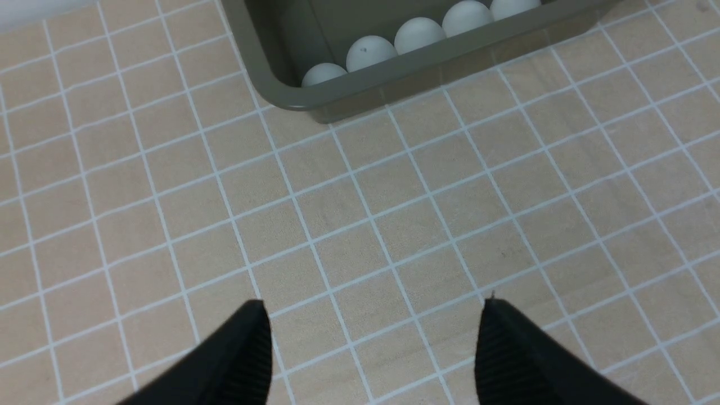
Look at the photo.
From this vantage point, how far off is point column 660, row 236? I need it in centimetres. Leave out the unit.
36.2
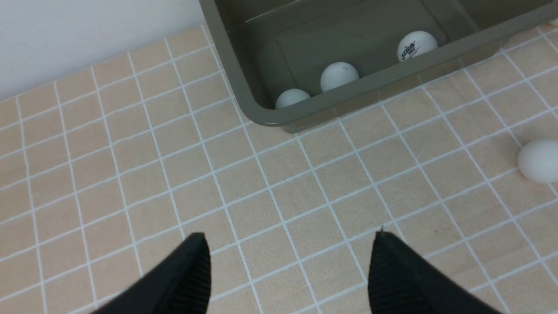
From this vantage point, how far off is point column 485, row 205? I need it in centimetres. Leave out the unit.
36.0
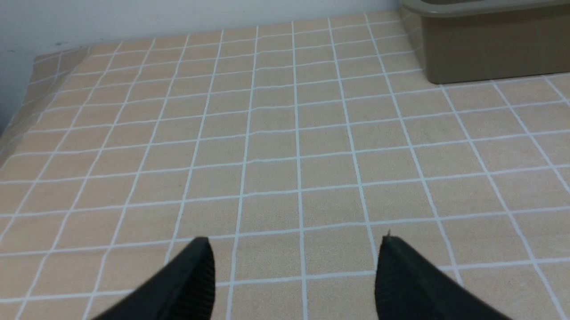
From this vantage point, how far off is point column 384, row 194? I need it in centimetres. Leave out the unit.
30.3
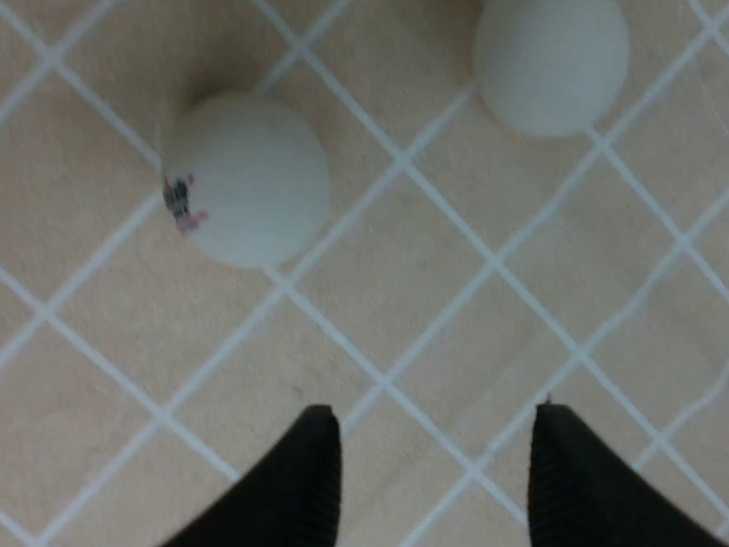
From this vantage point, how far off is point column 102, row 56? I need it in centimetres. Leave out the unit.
19.4
